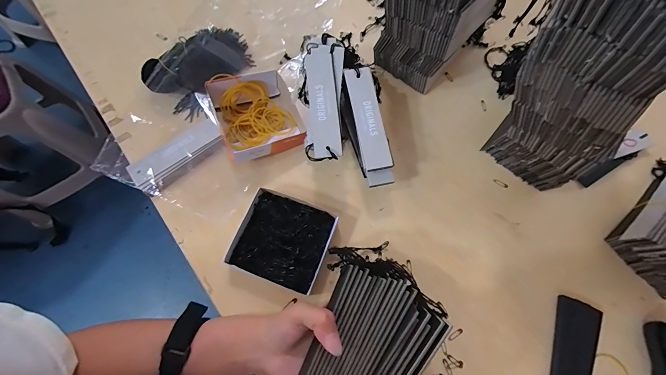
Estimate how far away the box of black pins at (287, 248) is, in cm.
36.2
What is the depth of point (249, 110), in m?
0.38
